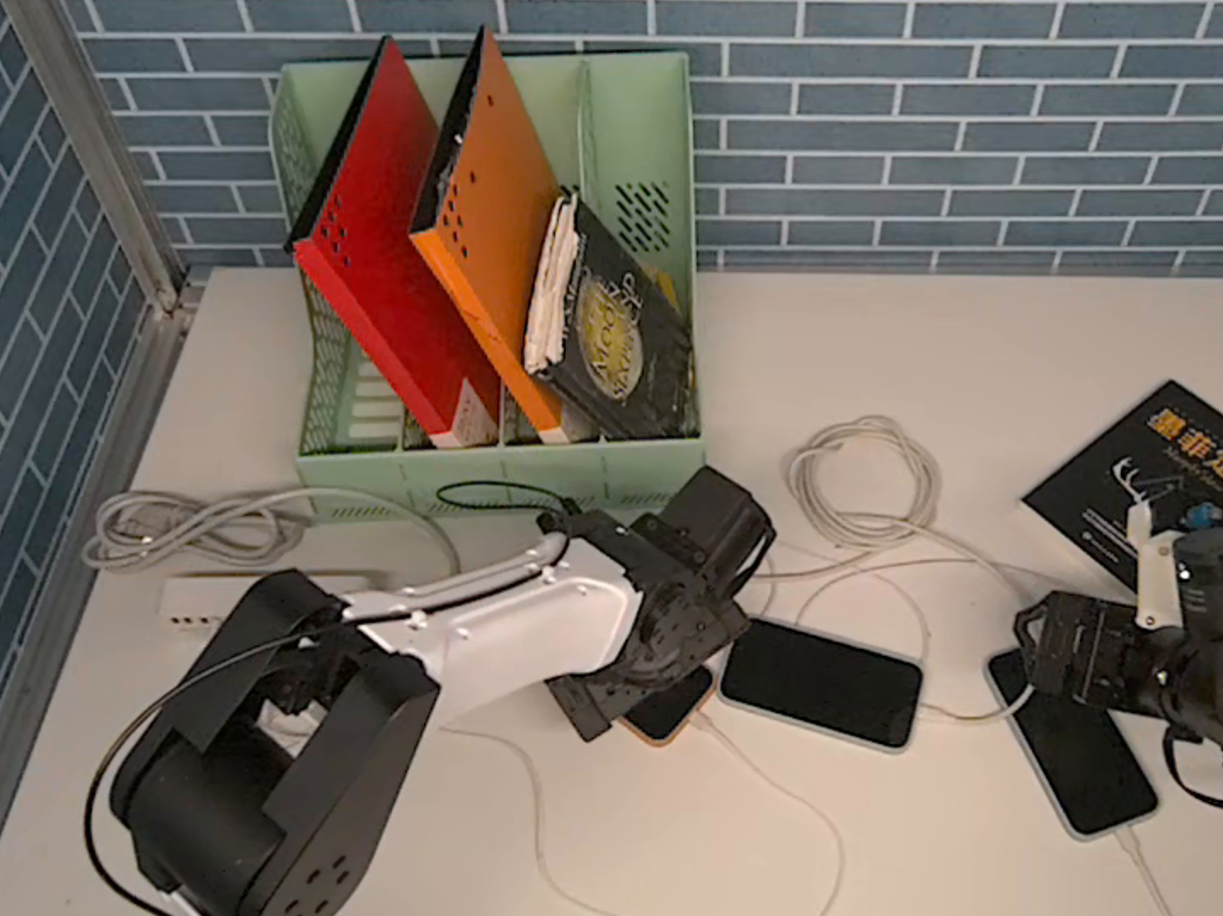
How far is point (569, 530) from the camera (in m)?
0.690
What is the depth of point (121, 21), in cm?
104.7
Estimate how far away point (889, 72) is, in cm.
108.7
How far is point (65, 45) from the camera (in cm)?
104.2
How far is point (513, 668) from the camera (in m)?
0.591
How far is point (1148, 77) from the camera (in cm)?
109.6
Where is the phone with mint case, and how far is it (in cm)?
(849, 685), 95.1 cm
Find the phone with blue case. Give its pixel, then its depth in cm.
(1080, 756), 91.6 cm
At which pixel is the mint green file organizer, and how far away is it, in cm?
(617, 133), 106.8 cm
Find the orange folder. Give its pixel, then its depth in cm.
(489, 201), 95.7 cm
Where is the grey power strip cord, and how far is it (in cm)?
(133, 526), 101.6 cm
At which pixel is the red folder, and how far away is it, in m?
(353, 227), 0.864 m
